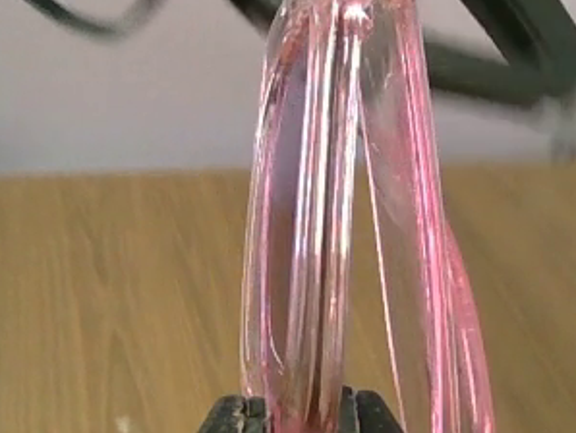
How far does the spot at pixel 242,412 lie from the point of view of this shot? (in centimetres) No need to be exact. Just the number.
9
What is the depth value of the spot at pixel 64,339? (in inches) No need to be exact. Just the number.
22
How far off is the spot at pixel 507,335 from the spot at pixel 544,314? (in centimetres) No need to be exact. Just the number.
5
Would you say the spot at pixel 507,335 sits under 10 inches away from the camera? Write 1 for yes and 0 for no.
0
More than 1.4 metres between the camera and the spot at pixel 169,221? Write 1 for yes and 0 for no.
0
